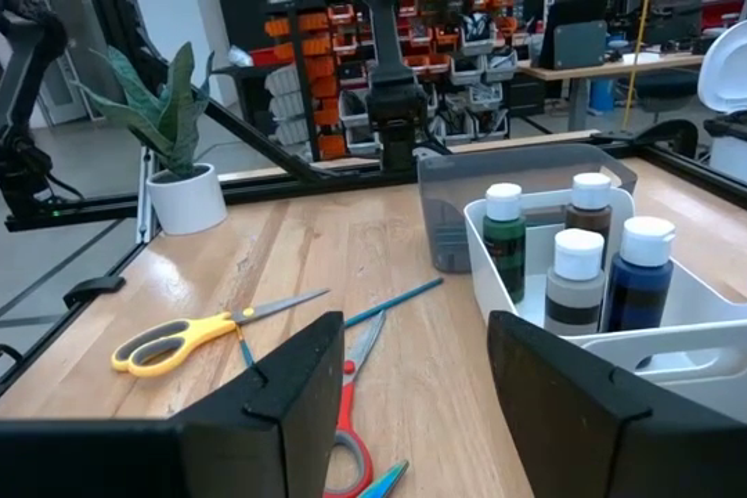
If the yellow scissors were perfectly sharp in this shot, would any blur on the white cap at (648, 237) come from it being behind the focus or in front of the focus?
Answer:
in front of the focus
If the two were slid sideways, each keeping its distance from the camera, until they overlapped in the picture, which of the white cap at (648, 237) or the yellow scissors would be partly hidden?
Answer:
the yellow scissors
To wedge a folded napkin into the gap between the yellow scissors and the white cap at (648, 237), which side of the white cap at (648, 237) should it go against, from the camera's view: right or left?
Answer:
left
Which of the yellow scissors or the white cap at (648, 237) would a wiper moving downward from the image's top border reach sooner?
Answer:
the white cap
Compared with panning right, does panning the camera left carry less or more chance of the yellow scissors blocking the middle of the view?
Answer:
more
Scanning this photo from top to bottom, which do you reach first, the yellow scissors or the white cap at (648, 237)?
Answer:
the white cap
